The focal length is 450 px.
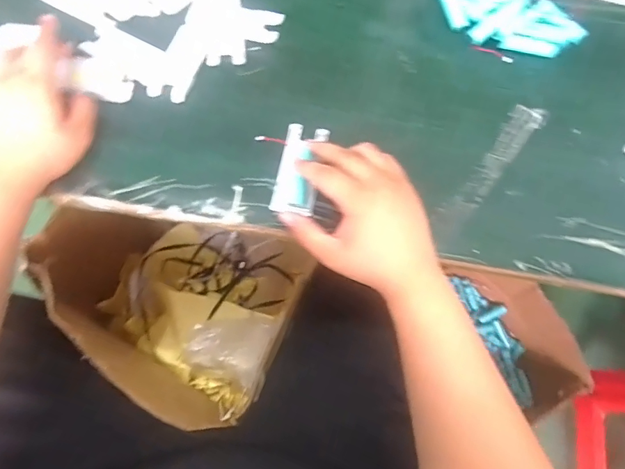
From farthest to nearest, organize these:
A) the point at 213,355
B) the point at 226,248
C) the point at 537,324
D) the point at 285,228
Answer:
1. the point at 537,324
2. the point at 226,248
3. the point at 213,355
4. the point at 285,228

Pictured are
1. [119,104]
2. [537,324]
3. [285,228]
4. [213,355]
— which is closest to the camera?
[285,228]

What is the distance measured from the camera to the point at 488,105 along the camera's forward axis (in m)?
0.52

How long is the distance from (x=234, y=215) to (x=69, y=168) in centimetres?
16.7

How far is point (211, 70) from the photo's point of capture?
1.624 ft

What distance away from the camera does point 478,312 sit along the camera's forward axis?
1.08 metres

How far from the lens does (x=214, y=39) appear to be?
0.51 metres

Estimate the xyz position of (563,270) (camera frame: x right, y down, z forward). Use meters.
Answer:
(0.250, 0.034, 0.450)

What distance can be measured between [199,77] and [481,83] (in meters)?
0.34

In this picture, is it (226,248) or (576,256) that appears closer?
(576,256)

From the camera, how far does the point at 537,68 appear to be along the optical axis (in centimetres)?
54.0

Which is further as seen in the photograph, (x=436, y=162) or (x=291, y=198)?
(x=436, y=162)

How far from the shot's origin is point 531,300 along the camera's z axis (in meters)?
0.98

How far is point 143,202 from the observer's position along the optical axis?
1.452ft

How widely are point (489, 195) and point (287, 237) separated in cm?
22.0

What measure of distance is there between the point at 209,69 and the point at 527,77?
0.38 meters

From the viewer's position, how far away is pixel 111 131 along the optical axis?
1.560 feet

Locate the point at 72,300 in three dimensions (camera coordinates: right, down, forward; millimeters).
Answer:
(-436, 117, 824)

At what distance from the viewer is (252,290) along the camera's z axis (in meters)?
0.77

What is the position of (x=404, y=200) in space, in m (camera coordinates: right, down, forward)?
(0.082, -0.032, 0.401)

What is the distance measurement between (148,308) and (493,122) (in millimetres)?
656

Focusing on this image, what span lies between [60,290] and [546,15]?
0.86m
